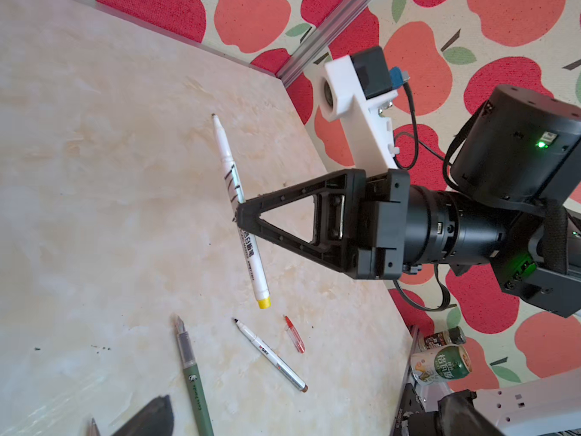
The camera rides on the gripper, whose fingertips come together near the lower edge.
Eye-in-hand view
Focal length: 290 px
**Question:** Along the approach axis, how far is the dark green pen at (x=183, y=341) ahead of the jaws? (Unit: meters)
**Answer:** The dark green pen at (x=183, y=341) is 0.150 meters ahead.

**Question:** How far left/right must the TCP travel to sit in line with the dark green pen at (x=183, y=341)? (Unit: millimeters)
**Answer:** 117 millimeters left, more or less.

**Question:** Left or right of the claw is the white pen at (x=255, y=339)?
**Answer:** Confirmed: left.

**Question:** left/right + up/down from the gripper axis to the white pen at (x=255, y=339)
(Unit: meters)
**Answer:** Aligning the claw with the white pen at (x=255, y=339) in the end effector's frame takes 0.060 meters left and 0.162 meters down.

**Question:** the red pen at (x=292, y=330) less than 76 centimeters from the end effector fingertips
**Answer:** yep

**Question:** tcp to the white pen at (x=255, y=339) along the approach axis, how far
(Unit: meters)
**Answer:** 0.201 meters forward.

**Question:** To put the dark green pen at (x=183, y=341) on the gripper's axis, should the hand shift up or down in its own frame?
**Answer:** In the tool frame, the vertical direction toward the dark green pen at (x=183, y=341) is down.

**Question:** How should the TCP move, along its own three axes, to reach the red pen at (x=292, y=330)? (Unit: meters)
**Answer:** The TCP reaches the red pen at (x=292, y=330) after a tool-frame translation of 0.017 meters left, 0.195 meters down and 0.252 meters forward.

